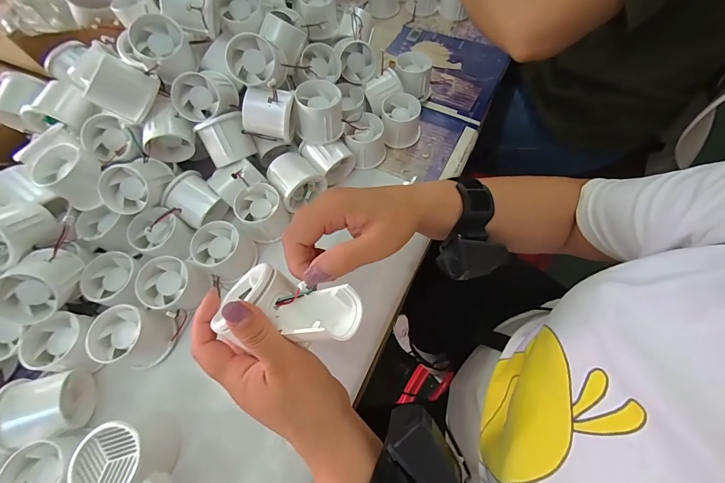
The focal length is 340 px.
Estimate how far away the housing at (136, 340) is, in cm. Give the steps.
Endpoints: (85, 337), (176, 336)
Actual size: about 8.9 cm
Size in the image = sqrt((176 - 85)^2 + (337 - 336)^2) = 91 px
Distance from the camera = focal length * actual size / size in the image = 340 * 8.9 / 91 = 33.3 cm
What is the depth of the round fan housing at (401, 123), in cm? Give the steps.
Endpoints: (401, 91), (401, 149)
Actual size: about 7.8 cm
Size in the image = 149 - 91 = 58 px
Distance from the camera = focal length * actual size / size in the image = 340 * 7.8 / 58 = 45.7 cm
